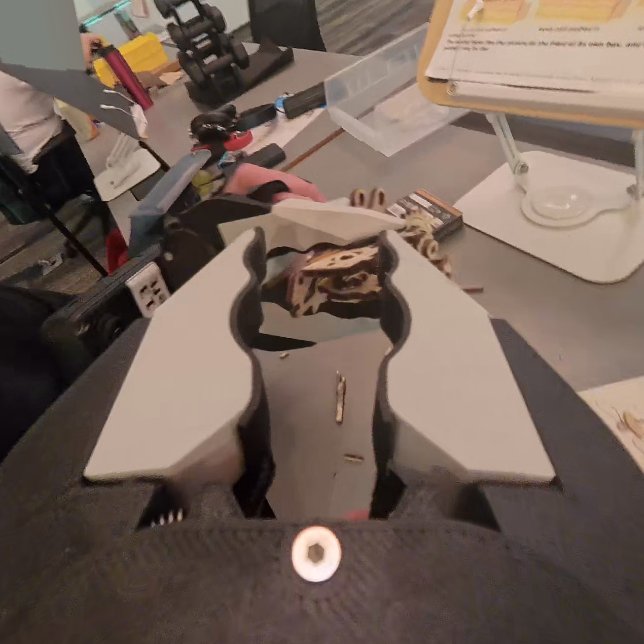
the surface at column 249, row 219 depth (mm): 205
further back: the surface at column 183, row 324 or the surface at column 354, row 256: surface at column 354, row 256
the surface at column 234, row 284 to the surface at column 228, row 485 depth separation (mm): 24
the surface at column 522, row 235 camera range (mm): 485
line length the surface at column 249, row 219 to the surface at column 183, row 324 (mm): 127
